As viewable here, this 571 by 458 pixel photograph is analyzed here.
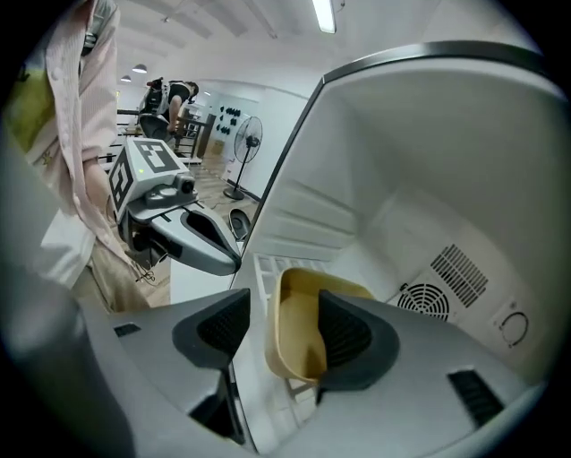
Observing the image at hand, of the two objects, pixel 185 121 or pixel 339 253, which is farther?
pixel 185 121

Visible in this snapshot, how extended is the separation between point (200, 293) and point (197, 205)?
26.4 cm

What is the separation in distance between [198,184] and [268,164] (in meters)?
1.404

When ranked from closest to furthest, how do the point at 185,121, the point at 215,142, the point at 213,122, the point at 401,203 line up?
the point at 401,203 < the point at 185,121 < the point at 213,122 < the point at 215,142

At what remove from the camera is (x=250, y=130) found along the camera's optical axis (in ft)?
6.385

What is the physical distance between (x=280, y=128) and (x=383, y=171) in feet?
8.587

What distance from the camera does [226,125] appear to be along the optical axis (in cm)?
266.1

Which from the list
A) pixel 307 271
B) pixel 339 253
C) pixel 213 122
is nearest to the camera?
pixel 307 271

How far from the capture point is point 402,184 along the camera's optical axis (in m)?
0.186

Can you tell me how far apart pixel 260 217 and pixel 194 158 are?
12.649 ft

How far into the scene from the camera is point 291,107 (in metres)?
1.900

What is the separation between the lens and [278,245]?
0.211 meters

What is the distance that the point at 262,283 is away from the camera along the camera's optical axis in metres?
0.167

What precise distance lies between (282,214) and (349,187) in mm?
105

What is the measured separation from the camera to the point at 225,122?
2.646 m

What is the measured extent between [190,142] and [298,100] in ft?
8.745

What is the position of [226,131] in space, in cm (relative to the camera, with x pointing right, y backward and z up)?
(-145.6, -271.3, 240.6)

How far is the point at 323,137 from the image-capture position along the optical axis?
12.6 cm

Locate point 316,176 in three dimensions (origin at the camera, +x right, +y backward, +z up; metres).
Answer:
(0.038, -0.155, 0.064)

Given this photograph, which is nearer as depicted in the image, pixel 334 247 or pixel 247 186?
pixel 334 247

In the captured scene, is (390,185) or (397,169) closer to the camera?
(397,169)

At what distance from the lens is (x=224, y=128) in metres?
2.726

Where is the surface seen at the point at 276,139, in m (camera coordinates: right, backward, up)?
(-0.176, -2.202, 1.660)
